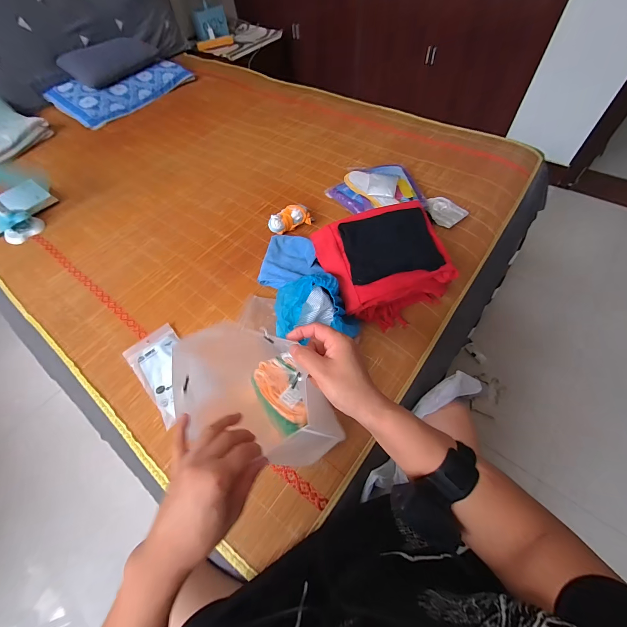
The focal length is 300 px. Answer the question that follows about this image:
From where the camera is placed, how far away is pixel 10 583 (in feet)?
3.88

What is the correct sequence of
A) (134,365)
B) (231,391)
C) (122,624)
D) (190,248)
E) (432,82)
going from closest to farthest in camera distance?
1. (122,624)
2. (231,391)
3. (134,365)
4. (190,248)
5. (432,82)

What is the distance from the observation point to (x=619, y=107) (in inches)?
55.24

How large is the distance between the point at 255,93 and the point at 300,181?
79.2cm

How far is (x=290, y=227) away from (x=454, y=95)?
4.953ft

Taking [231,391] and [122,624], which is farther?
[231,391]

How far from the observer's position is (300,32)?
1.99 m

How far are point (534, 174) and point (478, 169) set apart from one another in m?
0.19

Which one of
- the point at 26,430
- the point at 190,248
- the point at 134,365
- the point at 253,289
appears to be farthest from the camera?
the point at 26,430

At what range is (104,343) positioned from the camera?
0.70 m

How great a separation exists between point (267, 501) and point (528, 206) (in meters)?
1.20

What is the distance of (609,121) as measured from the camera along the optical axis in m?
1.46

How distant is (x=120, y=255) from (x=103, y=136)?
2.724 ft

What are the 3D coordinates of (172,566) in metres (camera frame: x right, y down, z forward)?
(-0.119, 0.213, 0.250)

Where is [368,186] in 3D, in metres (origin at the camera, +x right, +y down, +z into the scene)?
(0.161, -0.372, 0.865)

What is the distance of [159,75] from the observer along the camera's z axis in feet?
4.88

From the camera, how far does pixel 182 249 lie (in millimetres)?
869

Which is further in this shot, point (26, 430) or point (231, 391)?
point (26, 430)

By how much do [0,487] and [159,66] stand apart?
1980mm

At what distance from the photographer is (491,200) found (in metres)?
0.91

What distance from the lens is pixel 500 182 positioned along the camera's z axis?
3.358 feet

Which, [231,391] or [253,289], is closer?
[231,391]

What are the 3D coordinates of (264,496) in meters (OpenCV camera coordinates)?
(-0.086, 0.323, 0.523)
